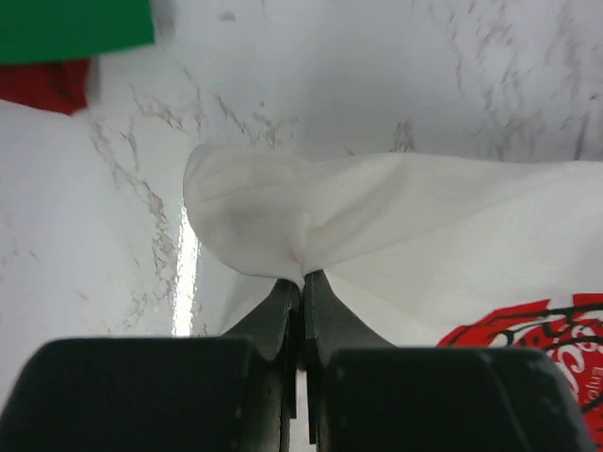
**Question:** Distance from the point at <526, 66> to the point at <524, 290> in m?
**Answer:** 0.175m

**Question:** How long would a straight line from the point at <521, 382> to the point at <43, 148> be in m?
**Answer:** 0.310m

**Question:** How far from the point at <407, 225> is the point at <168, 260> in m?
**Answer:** 0.180m

